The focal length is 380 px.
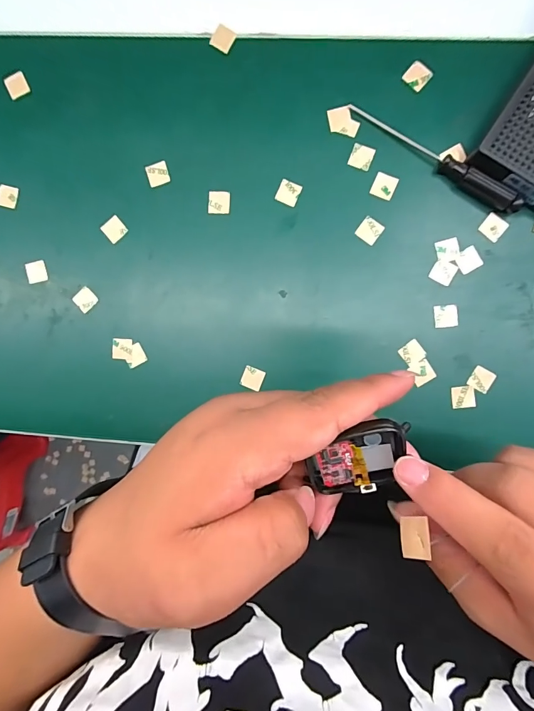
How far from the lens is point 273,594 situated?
221 mm

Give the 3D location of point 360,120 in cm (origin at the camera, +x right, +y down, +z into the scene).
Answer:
(6.6, -16.5, 26.6)

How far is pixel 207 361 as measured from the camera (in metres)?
0.284

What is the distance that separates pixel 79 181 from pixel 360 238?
21.3 centimetres

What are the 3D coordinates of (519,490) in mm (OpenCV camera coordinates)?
(101, 54, 152)

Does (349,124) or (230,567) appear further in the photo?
(349,124)

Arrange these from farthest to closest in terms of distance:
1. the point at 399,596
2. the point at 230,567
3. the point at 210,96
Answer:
the point at 210,96 → the point at 399,596 → the point at 230,567

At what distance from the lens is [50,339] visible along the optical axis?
0.292 metres

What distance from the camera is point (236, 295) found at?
281 millimetres

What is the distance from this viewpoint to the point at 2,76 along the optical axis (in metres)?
0.281

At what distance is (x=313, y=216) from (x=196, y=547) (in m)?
0.226

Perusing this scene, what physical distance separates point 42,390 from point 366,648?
0.910ft

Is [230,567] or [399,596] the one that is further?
[399,596]

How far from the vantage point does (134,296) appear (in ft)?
0.934

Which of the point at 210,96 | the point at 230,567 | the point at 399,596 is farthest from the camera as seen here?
the point at 210,96

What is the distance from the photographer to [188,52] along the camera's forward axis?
0.271m

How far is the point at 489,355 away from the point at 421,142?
0.509 ft

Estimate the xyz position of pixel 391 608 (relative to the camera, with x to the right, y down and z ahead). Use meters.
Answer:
(0.077, 0.157, 0.236)

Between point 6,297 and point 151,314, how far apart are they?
4.53 inches

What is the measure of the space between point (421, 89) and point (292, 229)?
0.421 ft

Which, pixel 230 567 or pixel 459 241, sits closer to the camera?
pixel 230 567

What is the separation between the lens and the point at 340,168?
0.269 m

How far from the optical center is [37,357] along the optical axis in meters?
0.294
